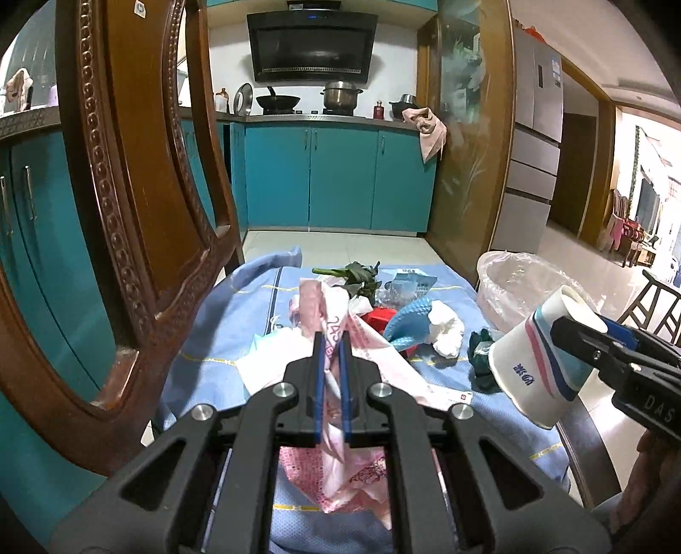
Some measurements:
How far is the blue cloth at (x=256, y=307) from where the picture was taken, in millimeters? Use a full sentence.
The scene depth at the blue cloth at (x=256, y=307) is 365mm.
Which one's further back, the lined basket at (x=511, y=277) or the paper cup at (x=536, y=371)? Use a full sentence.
Measured from the camera, the farther of the lined basket at (x=511, y=277) and the paper cup at (x=536, y=371) is the lined basket.
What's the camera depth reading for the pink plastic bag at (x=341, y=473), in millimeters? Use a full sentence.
The camera's distance to the pink plastic bag at (x=341, y=473) comes out to 89mm.
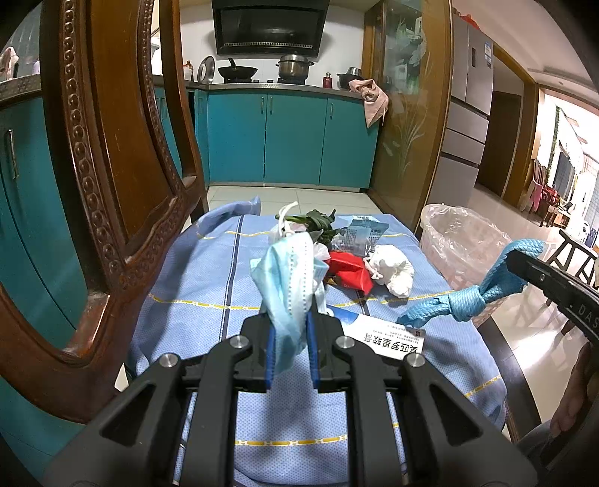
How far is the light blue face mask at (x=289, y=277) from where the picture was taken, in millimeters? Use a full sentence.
The scene depth at the light blue face mask at (x=289, y=277) is 100mm.
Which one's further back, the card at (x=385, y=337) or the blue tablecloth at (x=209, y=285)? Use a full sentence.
Measured from the camera, the farther of the card at (x=385, y=337) and the blue tablecloth at (x=209, y=285) is the blue tablecloth.
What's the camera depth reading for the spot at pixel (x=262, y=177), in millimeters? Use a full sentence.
The camera's distance to the spot at pixel (x=262, y=177) comes out to 1672mm.
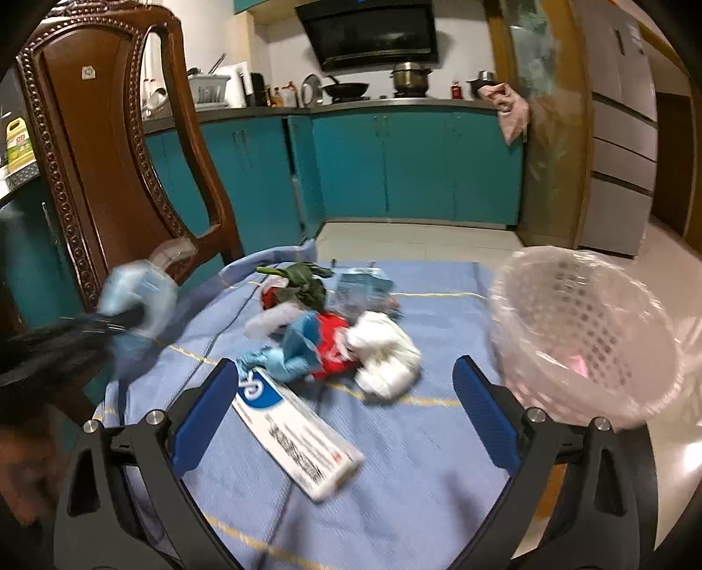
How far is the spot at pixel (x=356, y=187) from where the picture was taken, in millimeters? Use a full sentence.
The scene depth at the spot at pixel (x=356, y=187) is 1604mm.
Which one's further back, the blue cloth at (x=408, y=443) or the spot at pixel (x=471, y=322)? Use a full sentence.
Measured from the camera, the farther of the blue cloth at (x=408, y=443) and the spot at pixel (x=471, y=322) is the spot at pixel (x=471, y=322).
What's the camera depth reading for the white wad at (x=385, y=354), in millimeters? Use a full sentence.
The camera's distance to the white wad at (x=385, y=354) comes out to 219mm.
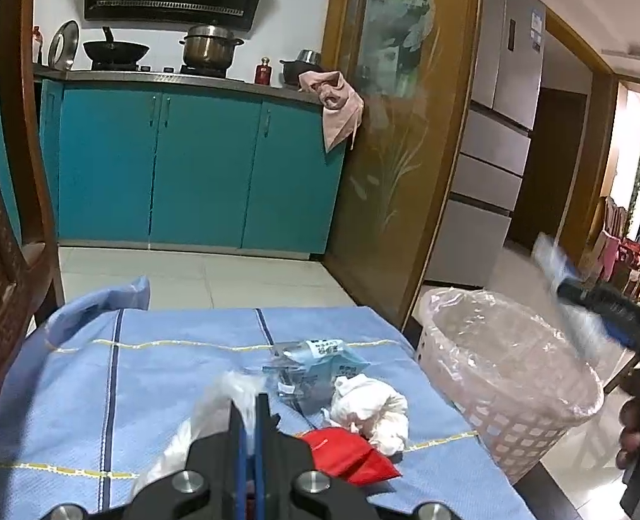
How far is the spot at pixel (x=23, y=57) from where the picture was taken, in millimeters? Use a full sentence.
The scene depth at the spot at pixel (x=23, y=57) is 236mm.
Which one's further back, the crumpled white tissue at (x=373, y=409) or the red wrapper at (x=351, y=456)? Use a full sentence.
Measured from the camera, the farther of the crumpled white tissue at (x=373, y=409) and the red wrapper at (x=351, y=456) is the crumpled white tissue.
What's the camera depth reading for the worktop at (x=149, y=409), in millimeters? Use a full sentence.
The camera's distance to the worktop at (x=149, y=409) comes out to 273mm.
